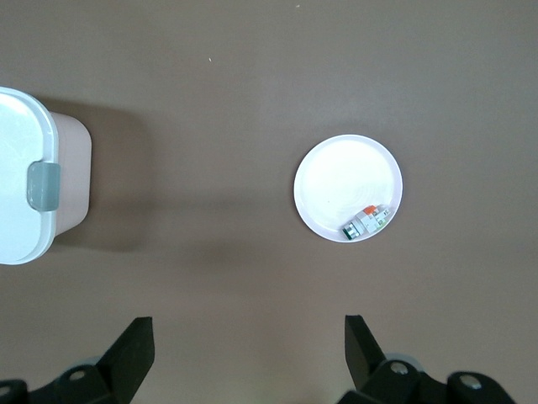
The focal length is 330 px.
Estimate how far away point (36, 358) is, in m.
0.647
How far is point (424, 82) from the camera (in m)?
0.545
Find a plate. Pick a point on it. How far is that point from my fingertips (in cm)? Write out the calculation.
Where the fingertips would meet: pixel (249, 321), depth ~ 16.4 cm
Plate: pixel (348, 174), depth ~ 57.2 cm
Ahead = object depth - fingertip depth = 57.2 - 16.4 = 40.8 cm
Right of the fingertips ~ 14.7 cm
Down from the fingertips ~ -11.0 cm
Straight-line distance = sqrt(ahead**2 + right**2 + down**2) = sqrt(40.8**2 + 14.7**2 + (-11.0)**2) = 44.7 cm
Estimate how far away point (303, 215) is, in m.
0.577
